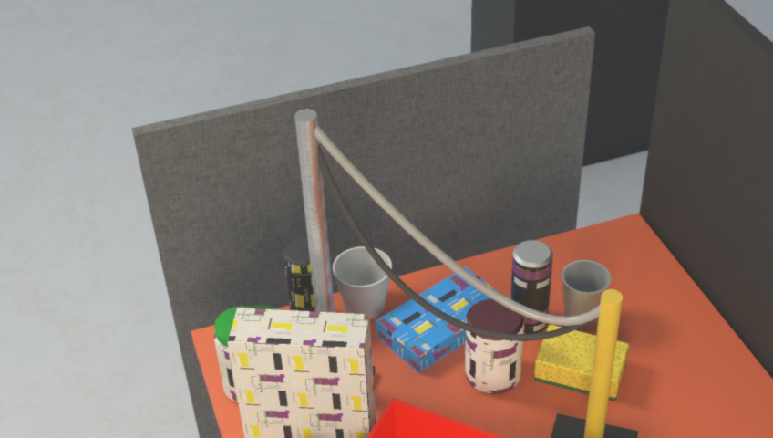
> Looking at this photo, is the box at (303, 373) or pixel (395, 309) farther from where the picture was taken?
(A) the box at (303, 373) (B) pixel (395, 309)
B
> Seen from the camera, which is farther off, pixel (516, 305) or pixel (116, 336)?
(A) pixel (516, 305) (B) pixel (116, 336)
B
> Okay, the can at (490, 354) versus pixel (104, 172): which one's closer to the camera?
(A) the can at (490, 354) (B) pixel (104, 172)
A
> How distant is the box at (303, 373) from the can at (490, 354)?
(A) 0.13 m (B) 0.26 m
B
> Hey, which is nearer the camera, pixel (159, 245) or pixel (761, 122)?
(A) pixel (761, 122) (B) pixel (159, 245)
A
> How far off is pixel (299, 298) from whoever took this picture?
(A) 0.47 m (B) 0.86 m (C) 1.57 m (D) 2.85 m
C
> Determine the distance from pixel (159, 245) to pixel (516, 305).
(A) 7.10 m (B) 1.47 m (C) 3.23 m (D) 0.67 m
D
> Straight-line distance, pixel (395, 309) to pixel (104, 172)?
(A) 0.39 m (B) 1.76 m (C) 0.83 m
B
